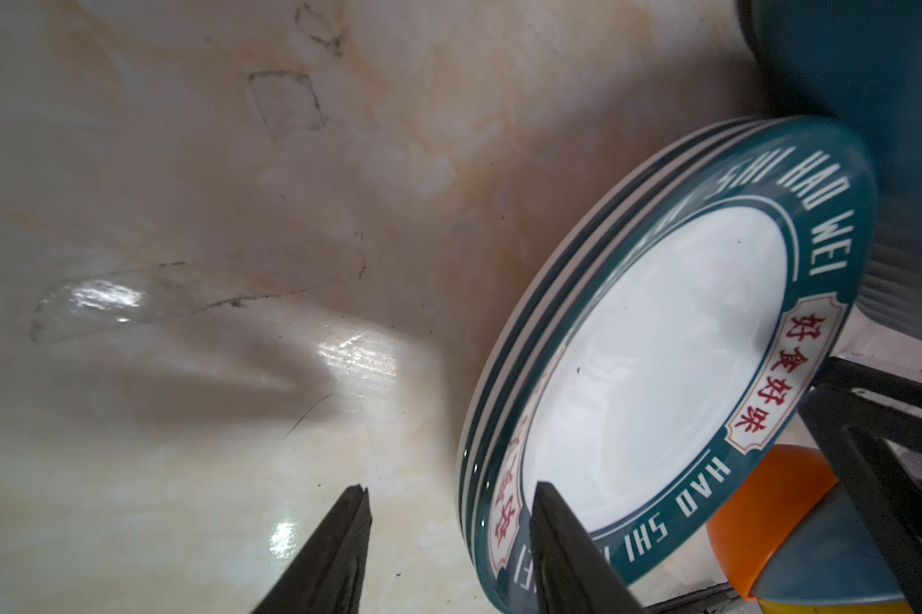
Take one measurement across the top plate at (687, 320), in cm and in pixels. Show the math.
Physical span ≈ 16.8 cm
Opposite edges: (488, 596), (826, 120)
Span in pixels = √((826 - 488)² + (596 - 120)²) = 584 px
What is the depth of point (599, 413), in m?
0.144
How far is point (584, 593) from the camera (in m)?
0.061
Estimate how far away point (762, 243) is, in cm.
13.8
